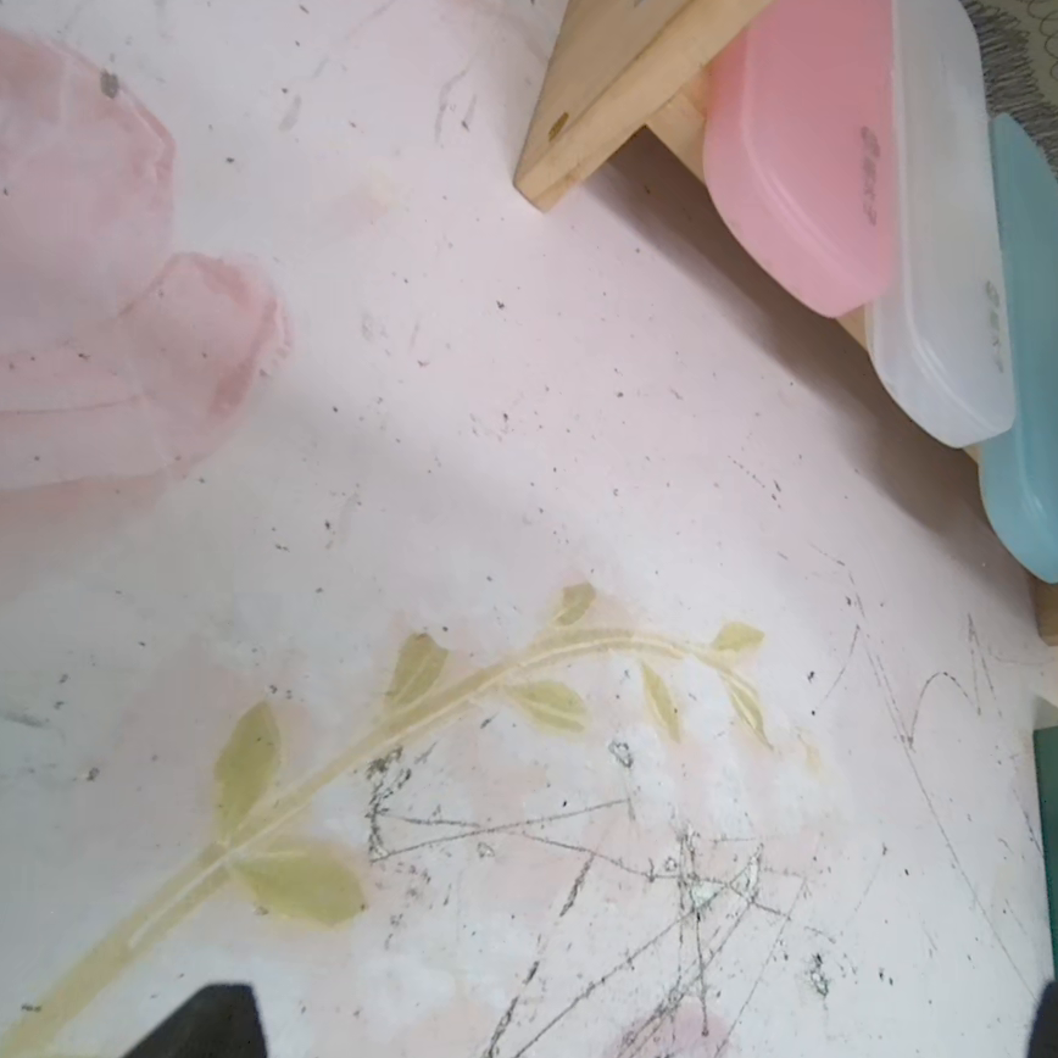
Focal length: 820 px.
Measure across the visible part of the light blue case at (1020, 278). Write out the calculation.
Actual size ≈ 21.7 cm
Opposite edges: (1005, 114), (1049, 581)
Size in the image = √((1049 - 1005)² + (581 - 114)²) = 469 px
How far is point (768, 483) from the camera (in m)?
0.336
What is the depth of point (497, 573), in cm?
23.5
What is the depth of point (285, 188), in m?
0.218
